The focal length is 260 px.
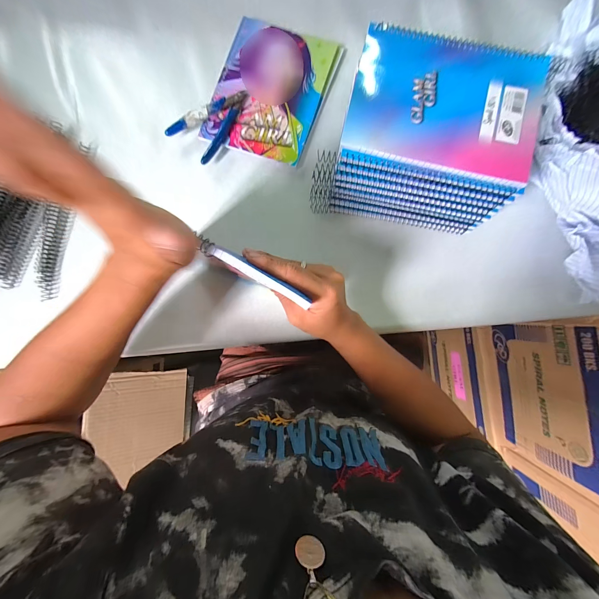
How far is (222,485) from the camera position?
0.628 feet

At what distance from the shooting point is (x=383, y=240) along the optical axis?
0.364 m

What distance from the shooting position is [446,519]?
18.8cm

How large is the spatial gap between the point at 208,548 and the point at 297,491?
63mm

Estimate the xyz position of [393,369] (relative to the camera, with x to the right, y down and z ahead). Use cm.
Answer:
(10.5, 7.8, 29.3)

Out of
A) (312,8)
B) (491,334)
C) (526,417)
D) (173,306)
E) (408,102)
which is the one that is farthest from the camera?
(491,334)

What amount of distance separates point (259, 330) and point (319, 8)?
1.694ft

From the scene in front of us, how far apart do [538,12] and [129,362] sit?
994 millimetres

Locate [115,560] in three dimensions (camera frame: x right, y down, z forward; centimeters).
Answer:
(-10.2, 14.5, 14.6)

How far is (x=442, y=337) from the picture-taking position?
0.874m

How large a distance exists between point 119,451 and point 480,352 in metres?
0.854

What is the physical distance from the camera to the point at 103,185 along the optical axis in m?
0.137

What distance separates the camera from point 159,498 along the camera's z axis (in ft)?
0.642

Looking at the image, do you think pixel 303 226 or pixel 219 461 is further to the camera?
pixel 303 226

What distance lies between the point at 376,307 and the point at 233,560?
0.955 ft

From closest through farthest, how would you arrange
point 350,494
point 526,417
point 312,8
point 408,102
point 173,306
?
1. point 350,494
2. point 408,102
3. point 173,306
4. point 312,8
5. point 526,417

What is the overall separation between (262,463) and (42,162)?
0.231 metres

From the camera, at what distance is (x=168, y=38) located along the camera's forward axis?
39.7cm

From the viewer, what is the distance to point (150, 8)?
1.318 ft

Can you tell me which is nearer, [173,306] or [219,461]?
[219,461]

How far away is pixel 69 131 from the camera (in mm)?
376

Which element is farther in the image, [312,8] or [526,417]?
[526,417]

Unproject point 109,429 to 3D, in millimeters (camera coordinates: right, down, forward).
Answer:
(-349, 239, 483)
